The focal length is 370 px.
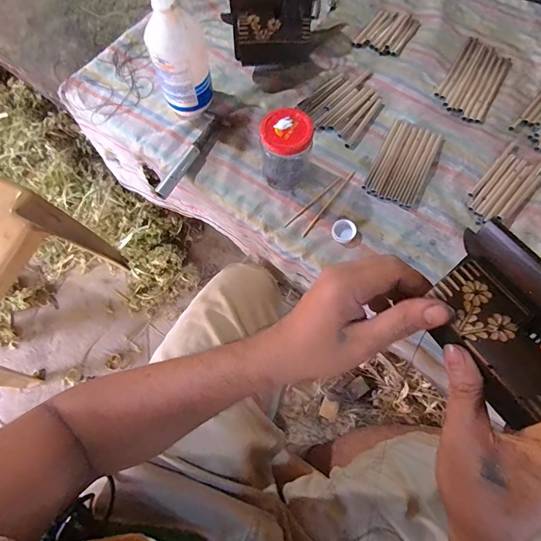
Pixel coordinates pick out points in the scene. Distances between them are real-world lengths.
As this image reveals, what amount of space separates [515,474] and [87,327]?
102.0 centimetres

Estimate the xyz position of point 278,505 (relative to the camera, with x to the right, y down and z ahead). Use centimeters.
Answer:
(1.0, 28.8, 44.7)

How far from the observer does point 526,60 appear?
0.569m

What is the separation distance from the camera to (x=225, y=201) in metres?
0.510

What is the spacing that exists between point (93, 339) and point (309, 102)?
2.711 ft

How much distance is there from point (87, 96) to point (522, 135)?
65.8 cm

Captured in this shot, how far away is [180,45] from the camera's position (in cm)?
45.1

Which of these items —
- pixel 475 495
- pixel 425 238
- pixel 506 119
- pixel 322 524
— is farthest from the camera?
pixel 506 119

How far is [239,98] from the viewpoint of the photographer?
22.34 inches

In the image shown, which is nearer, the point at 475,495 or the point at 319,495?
the point at 475,495

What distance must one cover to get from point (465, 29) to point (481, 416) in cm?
63.1

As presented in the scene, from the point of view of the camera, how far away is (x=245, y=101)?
0.567 metres

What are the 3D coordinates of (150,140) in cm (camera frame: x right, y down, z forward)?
(-17.9, -19.4, 54.4)

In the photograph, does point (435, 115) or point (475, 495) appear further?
point (435, 115)

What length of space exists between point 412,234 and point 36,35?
0.704 metres

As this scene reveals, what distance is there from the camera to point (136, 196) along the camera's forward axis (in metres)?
0.979

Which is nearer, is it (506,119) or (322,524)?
(322,524)

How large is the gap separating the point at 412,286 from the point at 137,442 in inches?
10.23

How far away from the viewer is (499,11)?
0.611 meters

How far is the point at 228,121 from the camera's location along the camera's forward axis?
551 mm

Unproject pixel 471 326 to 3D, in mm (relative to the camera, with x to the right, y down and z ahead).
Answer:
(132, 37, 240)

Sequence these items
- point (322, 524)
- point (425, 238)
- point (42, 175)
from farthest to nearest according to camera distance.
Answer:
point (42, 175) > point (425, 238) > point (322, 524)

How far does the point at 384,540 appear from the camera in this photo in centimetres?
40.2
